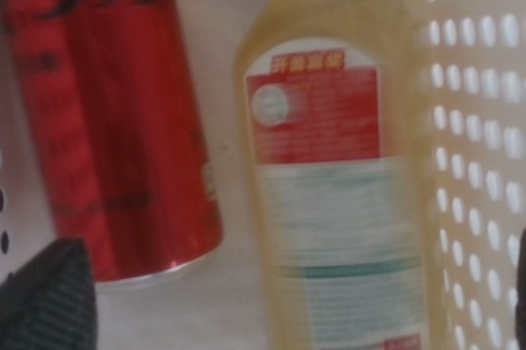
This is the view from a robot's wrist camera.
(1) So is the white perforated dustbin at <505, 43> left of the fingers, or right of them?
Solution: right
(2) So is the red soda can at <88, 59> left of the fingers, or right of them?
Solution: left
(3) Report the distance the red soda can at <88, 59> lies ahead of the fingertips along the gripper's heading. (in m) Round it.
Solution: 0.11 meters
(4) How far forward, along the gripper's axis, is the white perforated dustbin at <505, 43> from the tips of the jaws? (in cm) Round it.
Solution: 9 centimeters
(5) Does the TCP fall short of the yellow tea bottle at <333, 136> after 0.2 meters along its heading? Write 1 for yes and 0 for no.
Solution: 0
